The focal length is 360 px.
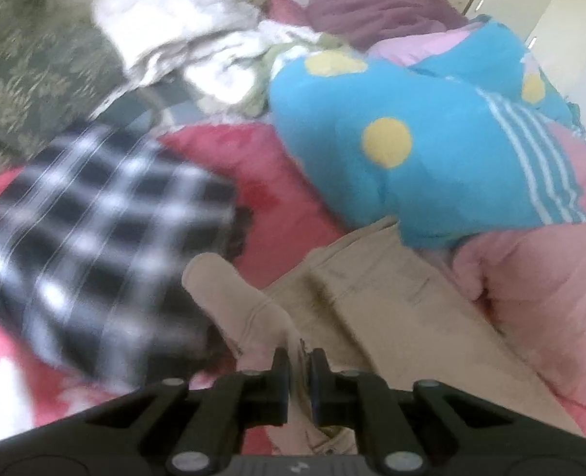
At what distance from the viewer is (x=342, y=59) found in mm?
511

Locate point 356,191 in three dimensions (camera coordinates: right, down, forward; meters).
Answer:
(0.075, -0.056, 0.418)

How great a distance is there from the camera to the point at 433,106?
1.193ft

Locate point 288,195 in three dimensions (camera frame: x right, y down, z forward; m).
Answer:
(-0.006, -0.055, 0.461)

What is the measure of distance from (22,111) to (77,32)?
127mm

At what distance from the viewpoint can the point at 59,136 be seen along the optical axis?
1.068ft

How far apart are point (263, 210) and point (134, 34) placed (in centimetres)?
28.5

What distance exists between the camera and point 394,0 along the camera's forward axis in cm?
72.5

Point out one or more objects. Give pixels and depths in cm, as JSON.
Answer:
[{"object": "red floral bedspread", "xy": [217, 154], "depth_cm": 46.2}, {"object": "folded black-and-white plaid garment", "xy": [101, 241], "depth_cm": 26.9}, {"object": "pink quilt", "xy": [556, 299], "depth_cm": 34.3}]

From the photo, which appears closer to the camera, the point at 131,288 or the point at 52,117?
the point at 131,288

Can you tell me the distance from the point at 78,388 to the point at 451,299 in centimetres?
42.7

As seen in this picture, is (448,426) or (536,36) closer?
(448,426)

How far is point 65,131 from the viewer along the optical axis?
1.094 ft

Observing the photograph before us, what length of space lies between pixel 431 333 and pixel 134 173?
0.358 meters

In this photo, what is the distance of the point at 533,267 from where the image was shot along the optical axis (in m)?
0.355

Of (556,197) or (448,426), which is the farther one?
(556,197)

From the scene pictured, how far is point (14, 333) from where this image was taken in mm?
189

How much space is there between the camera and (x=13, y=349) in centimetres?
18.1
